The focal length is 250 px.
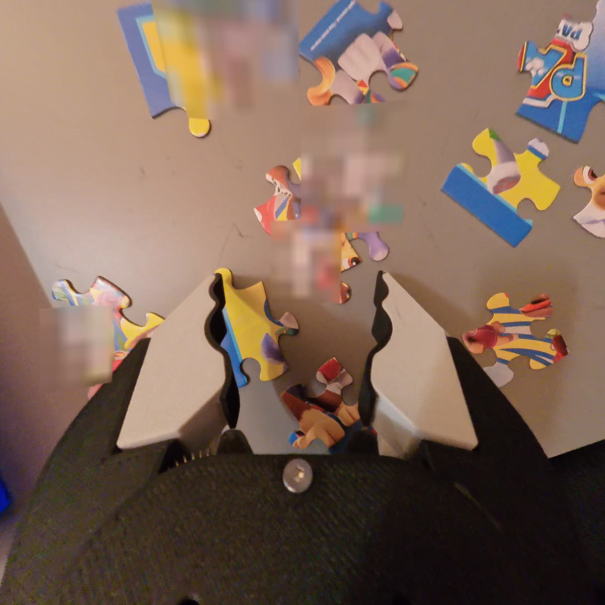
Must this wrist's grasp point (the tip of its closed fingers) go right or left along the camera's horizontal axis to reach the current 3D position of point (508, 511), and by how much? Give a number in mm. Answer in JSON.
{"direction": "right", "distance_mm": 40}

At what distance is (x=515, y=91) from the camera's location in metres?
0.149

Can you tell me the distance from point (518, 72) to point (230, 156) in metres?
0.175

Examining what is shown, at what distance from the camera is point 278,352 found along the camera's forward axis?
161 mm

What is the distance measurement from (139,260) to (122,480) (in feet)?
0.440

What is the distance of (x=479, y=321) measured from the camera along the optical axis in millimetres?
162

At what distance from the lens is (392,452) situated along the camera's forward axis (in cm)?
7.1

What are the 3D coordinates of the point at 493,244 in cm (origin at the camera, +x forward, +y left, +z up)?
(15.7, -11.9, 3.6)

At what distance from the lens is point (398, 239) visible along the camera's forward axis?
0.156 metres

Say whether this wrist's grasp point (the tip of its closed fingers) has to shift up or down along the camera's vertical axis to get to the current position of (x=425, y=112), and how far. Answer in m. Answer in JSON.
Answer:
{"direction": "up", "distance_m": 0.097}

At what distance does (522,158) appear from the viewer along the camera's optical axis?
0.500 feet

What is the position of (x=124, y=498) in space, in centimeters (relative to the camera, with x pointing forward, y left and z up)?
(5.0, 3.5, -3.9)

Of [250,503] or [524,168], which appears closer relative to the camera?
[250,503]

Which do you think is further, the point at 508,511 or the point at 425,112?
the point at 425,112

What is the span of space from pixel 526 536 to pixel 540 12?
0.816 feet

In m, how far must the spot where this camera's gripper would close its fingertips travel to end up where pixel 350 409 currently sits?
0.091

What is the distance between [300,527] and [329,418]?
0.424 feet

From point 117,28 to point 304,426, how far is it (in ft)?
0.846

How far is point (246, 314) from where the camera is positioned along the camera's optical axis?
0.159m

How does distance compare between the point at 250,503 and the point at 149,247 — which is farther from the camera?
the point at 149,247

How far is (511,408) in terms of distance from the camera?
6.7cm

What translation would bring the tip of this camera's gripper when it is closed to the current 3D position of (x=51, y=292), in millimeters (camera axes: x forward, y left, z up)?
(2, 153, -9)

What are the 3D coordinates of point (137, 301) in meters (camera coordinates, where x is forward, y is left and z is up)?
(0.156, 0.102, 0.001)

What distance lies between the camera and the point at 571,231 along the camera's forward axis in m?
0.158

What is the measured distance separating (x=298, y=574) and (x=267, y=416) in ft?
0.435
